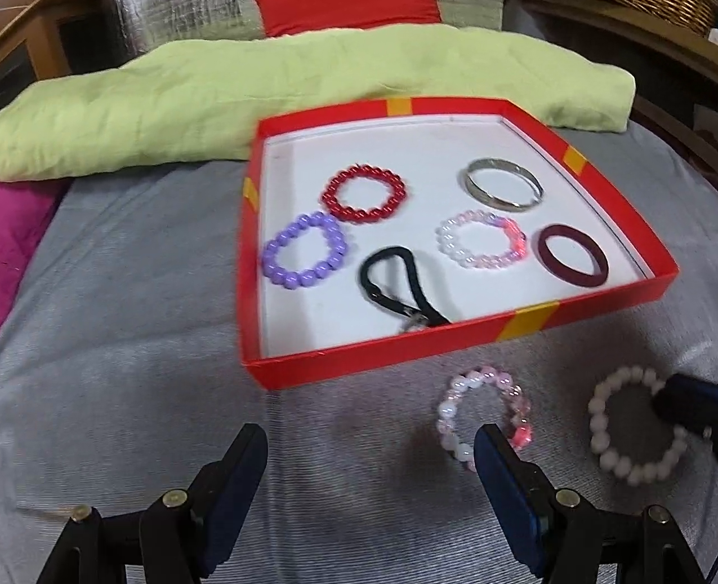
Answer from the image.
[request] Depth estimate for the spot at pixel (462, 52), please.
[reply] About 34.8 cm.
[request] How far apart, point to point, are the spot at pixel (600, 549) and the spot at pixel (115, 162)?
[reply] About 41.8 cm.
[request] i need the depth for the spot at pixel (219, 68)
[reply] About 28.1 cm.
[request] Depth estimate for the spot at pixel (115, 162), please.
[reply] About 27.0 cm.
[request] Depth to the spot at pixel (400, 234), please.
[reply] About 21.5 cm.
[request] Tell me the distance between the camera and the spot at pixel (204, 260).
[reply] About 22.5 cm.
[request] Depth to the spot at pixel (498, 331), please.
[reply] About 15.4 cm.
[request] The spot at pixel (600, 549) is how far from the camera?
[reply] About 4.2 cm.
